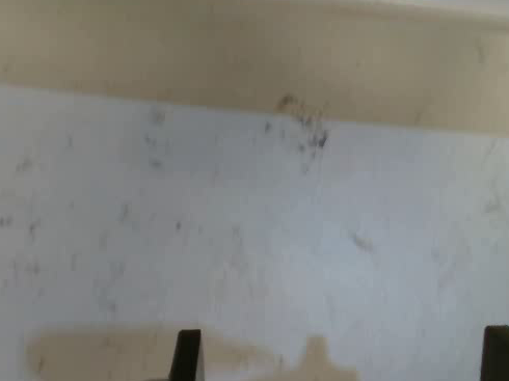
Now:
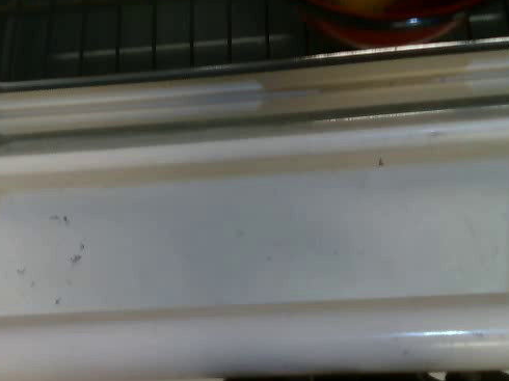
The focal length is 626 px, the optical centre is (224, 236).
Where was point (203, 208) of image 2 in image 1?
out of view
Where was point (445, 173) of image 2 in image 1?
out of view
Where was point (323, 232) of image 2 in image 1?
out of view
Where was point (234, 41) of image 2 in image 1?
out of view
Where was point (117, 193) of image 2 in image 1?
out of view
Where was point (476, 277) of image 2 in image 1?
out of view
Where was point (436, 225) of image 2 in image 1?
out of view
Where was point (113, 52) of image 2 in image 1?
out of view
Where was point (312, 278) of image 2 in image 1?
out of view
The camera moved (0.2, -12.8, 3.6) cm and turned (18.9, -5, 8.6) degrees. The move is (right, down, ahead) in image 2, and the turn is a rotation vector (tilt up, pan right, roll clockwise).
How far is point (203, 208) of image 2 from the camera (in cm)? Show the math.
In image 1: out of view, so can't triangulate
Depth by eye ≈ 40.0 cm
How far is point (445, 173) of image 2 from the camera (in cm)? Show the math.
In image 1: out of view, so can't triangulate
Depth by eye ≈ 38.9 cm
